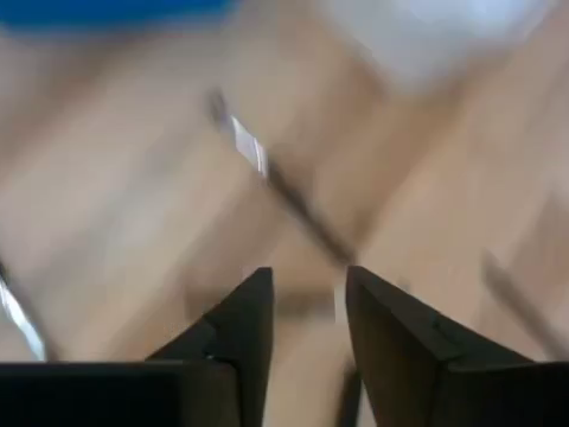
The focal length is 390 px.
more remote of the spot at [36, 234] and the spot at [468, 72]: The spot at [468, 72]
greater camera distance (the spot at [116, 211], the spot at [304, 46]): The spot at [304, 46]
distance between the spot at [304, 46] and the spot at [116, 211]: 156 millimetres
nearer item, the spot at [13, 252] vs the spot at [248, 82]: The spot at [13, 252]
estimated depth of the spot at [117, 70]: 221 millimetres
